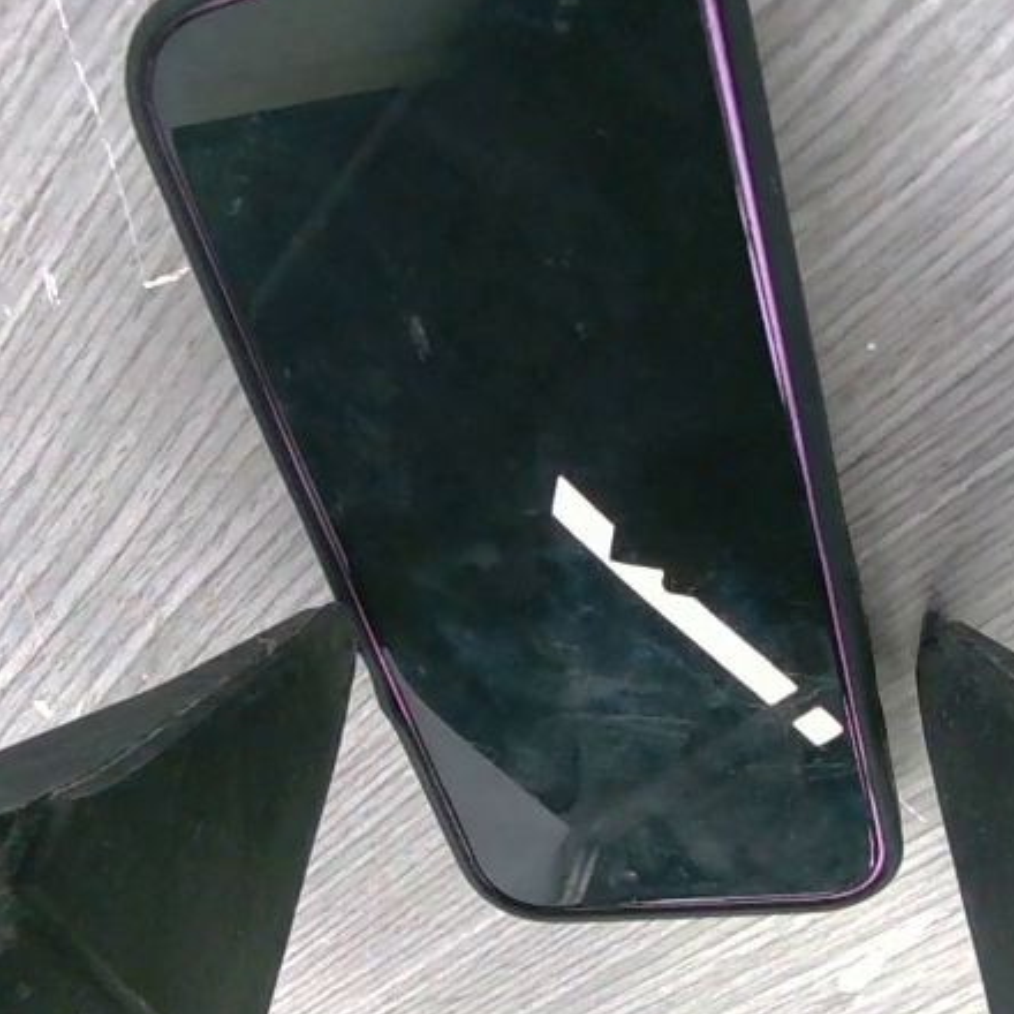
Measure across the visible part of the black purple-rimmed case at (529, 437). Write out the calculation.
Physical span ~ 7.6 cm
Opposite edges: (286, 485), (820, 382)
Span in pixels = sqrt((820 - 286)**2 + (485 - 382)**2) = 544 px
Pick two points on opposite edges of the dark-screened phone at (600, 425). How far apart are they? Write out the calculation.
Physical span ~ 7.6 cm
Opposite edges: (286, 486), (818, 383)
Span in pixels = sqrt((818 - 286)**2 + (486 - 383)**2) = 542 px
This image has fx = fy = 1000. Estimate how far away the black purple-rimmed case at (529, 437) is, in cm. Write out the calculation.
Distance = focal length * physical span / span in pixels = 1000 * 7.6 / 544 = 14.0 cm
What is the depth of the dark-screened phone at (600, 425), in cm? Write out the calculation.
Distance = focal length * physical span / span in pixels = 1000 * 7.6 / 542 = 14.0 cm
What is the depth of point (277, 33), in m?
0.114
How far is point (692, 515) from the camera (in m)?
0.135
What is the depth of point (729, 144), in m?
0.112
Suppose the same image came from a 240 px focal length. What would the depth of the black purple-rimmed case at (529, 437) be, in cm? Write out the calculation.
Distance = focal length * physical span / span in pixels = 240 * 7.6 / 544 = 3.4 cm
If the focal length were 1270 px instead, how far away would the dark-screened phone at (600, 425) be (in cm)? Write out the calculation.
Distance = focal length * physical span / span in pixels = 1270 * 7.6 / 542 = 17.8 cm
